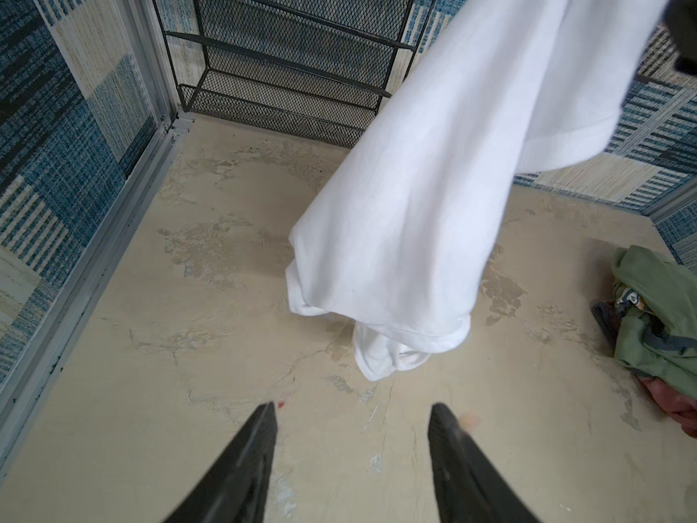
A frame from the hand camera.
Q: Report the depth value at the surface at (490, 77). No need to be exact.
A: 14 centimeters
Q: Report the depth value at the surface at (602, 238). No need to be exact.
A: 66 centimeters
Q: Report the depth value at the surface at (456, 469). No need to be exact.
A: 7 centimeters
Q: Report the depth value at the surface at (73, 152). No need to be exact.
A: 41 centimeters
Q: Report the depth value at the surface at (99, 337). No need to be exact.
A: 37 centimeters
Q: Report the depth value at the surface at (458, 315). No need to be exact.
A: 19 centimeters
